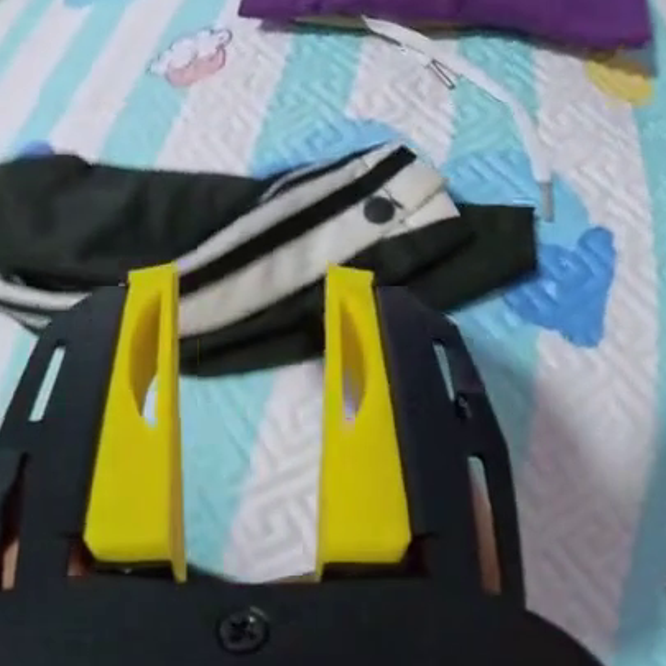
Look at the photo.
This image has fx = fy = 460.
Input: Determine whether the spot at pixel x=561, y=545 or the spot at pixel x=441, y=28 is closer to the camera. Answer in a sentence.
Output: Pretty sure it's the spot at pixel x=561, y=545.
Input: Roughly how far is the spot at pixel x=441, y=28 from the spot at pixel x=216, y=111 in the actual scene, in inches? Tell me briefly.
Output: Around 7.7in, point to point.
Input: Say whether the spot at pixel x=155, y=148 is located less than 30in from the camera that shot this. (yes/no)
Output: Yes.
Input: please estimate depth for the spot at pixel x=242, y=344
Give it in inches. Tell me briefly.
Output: Maybe 10.1in.
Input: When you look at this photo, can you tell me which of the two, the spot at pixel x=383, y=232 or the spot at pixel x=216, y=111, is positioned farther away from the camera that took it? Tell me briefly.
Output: the spot at pixel x=216, y=111
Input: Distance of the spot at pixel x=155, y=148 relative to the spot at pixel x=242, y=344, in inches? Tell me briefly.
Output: roughly 7.4in
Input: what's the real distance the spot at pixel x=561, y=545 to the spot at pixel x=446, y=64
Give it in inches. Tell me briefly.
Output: Around 12.8in.
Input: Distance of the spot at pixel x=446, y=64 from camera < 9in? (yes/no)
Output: No.
